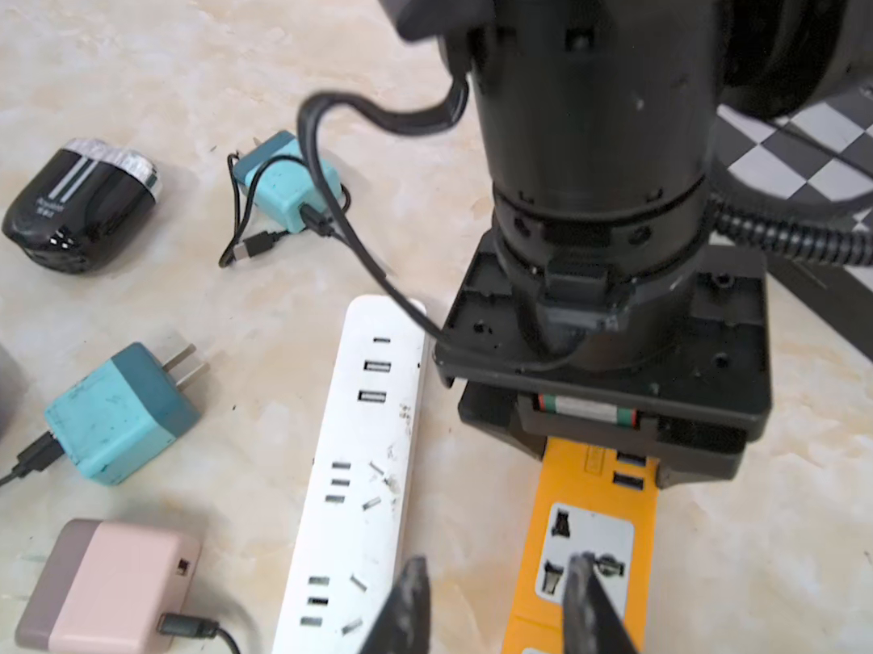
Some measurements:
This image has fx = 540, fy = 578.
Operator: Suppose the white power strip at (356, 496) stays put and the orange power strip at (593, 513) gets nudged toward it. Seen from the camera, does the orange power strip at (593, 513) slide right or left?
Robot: left
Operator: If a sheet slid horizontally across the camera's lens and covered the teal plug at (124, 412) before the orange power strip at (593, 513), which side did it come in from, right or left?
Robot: left
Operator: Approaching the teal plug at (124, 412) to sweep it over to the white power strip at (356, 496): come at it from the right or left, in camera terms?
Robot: left
